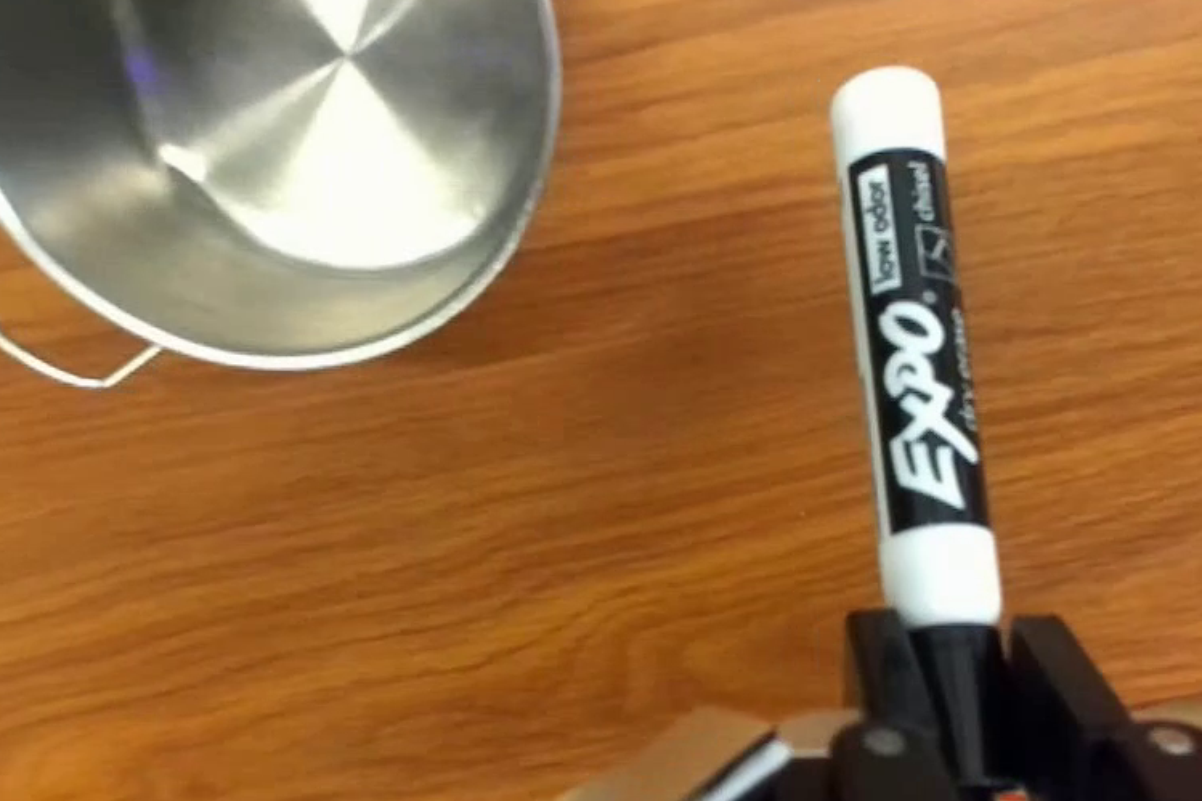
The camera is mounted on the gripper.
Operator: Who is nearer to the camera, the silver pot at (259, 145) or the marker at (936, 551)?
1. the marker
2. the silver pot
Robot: 1. the marker
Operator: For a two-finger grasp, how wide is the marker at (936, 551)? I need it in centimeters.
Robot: 1.6 cm
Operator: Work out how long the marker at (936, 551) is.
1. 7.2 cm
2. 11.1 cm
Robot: 2. 11.1 cm
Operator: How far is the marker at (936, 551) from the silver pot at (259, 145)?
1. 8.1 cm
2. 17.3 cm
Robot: 2. 17.3 cm
